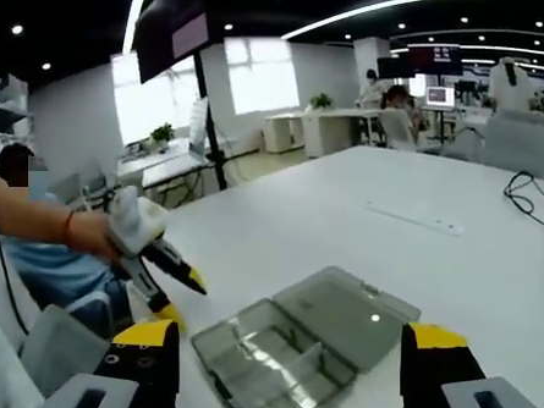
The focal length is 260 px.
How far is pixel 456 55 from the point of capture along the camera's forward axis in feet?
5.838

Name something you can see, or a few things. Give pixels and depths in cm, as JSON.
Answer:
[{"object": "box", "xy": [264, 371], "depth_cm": 26.0}]

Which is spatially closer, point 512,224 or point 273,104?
point 512,224

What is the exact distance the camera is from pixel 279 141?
4.942 metres

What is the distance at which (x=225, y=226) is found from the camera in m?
0.659

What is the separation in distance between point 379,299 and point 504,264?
0.266 meters

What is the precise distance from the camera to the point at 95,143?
394.6 centimetres

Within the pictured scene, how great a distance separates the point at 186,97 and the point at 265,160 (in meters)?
2.057

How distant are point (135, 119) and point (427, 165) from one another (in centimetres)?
487.4

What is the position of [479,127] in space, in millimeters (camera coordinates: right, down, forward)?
(1991, -769, 1833)

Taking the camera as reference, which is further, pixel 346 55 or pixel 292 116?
pixel 346 55

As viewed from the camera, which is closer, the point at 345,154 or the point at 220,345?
the point at 220,345

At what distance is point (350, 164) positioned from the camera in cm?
101.2

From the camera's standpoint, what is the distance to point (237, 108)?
513.9 centimetres

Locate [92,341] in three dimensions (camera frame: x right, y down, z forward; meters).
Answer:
(-0.228, 0.166, 0.231)

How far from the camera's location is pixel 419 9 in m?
3.302

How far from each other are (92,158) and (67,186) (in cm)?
222.5

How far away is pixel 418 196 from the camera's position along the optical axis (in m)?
0.627
